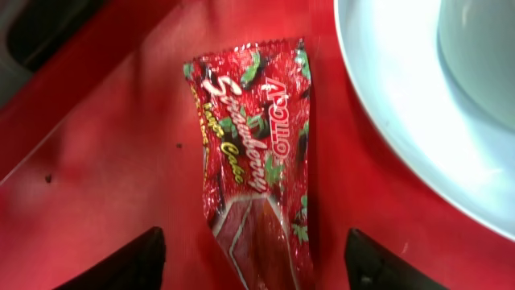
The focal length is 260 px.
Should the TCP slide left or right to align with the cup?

right

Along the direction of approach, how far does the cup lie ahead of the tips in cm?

4.9 cm

